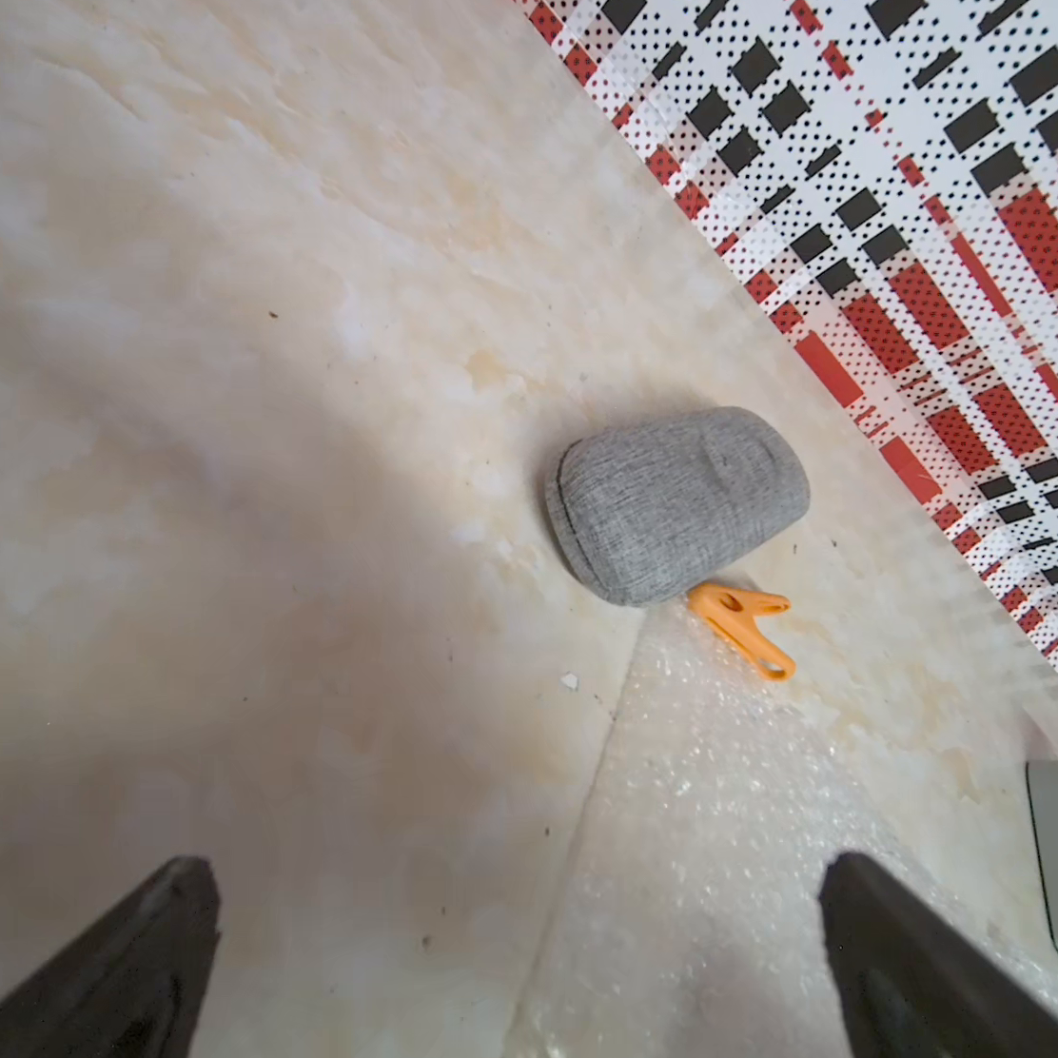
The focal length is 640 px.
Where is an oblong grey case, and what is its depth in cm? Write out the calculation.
Location: (667, 496)
Endpoints: (651, 423), (706, 579)
Span in pixels = sqrt((706 - 651)**2 + (579 - 423)**2) = 165 px
Actual span ~ 5.6 cm
Distance = focal length * actual span / span in pixels = 640 * 5.6 / 165 = 21.7 cm
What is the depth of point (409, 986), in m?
0.149
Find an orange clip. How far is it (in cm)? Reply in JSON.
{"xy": [724, 607], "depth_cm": 26.2}
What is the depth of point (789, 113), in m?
0.402
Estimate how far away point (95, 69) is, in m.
0.184
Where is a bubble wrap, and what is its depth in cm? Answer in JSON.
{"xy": [679, 995], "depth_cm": 19.4}
